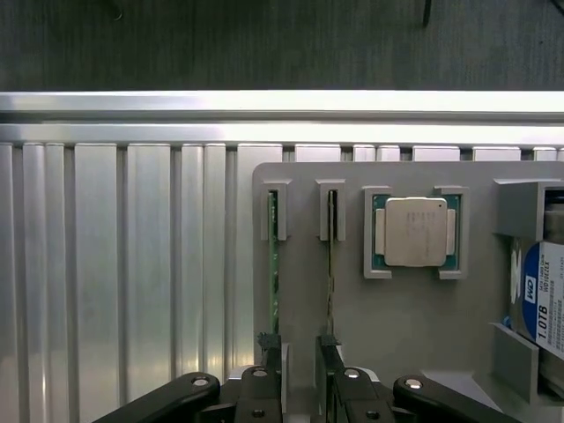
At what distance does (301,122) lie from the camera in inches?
9.51

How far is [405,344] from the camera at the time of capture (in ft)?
0.764

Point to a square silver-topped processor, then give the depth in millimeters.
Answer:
(414, 231), 216 millimeters

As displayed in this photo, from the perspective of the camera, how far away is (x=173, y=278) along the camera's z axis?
9.77 inches

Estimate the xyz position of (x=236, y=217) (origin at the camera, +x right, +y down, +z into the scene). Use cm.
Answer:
(-3.1, 0.1, 24.2)

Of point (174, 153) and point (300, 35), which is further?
point (300, 35)

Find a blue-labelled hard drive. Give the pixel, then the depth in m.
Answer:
[541,300], 0.192 m

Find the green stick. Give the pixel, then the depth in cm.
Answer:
[274, 264], 22.0 cm

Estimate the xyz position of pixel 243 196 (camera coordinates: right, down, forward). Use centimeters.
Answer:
(-2.6, -1.3, 24.1)

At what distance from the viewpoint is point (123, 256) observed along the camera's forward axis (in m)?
0.251

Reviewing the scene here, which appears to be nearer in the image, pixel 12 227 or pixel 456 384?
pixel 456 384

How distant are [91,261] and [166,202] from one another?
0.234 ft

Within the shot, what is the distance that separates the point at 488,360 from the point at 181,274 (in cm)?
21.9

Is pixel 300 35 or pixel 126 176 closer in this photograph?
pixel 126 176

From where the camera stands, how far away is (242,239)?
0.242m

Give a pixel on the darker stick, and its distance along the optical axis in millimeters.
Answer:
(332, 264), 222 millimeters

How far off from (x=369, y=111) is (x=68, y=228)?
23.1cm

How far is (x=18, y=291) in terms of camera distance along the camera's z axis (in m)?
0.257

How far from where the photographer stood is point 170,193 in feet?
0.807

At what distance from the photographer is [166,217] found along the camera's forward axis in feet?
0.806

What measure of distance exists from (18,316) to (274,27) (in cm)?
104.5
